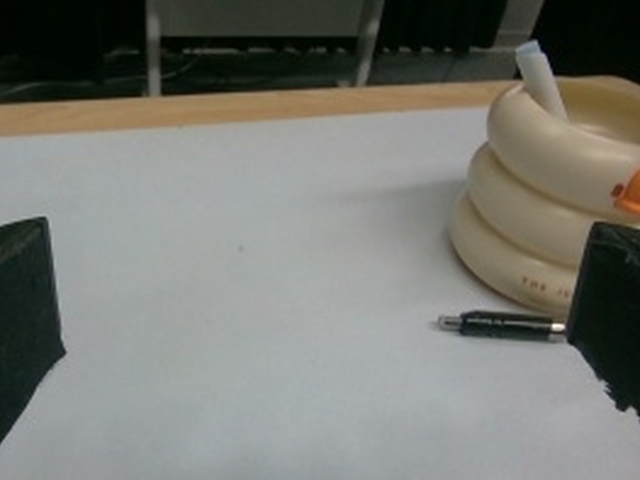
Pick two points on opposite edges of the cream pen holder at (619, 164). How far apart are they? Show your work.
Real span ≈ 12.9 cm
Edge pixels: (521, 303), (627, 91)
Apparent span = sqrt((627 - 521)^2 + (303 - 91)^2) = 237 px
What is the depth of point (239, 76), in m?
2.008
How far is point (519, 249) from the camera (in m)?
0.267
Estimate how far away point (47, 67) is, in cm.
171.3
